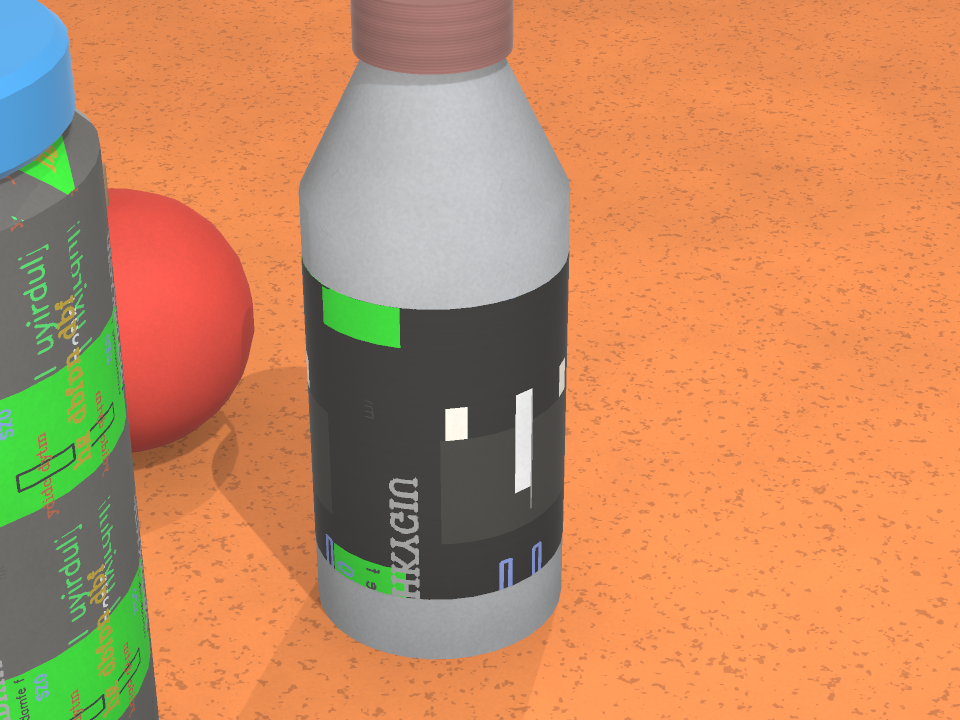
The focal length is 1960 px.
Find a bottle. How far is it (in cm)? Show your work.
Pixel: (436, 337)
Edge pixels: (305, 329), (567, 329)
Span in pixels = 567 - 305 = 262 px
Physical span ≈ 5.1 cm
Distance = focal length × physical span / span in pixels = 1960 × 5.1 / 262 = 38.2 cm
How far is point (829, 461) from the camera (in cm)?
46.8
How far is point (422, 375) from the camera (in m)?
0.369
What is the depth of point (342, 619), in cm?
40.8
